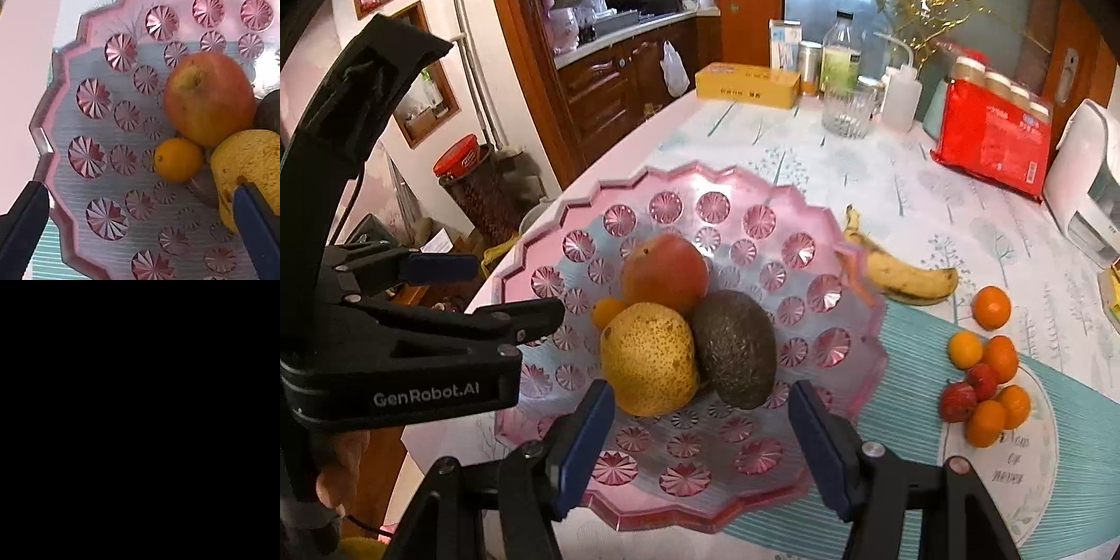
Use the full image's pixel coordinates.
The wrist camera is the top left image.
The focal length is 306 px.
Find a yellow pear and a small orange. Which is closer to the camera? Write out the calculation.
Yellow pear: at (261, 169), depth ~ 15.5 cm
Small orange: at (178, 159), depth ~ 20.1 cm
Compare the depths: 15.5 < 20.1
Closer: yellow pear
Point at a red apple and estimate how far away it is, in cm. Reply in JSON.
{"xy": [209, 97], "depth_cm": 19.3}
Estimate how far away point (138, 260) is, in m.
0.17
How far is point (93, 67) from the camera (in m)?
0.22
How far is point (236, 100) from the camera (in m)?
0.20
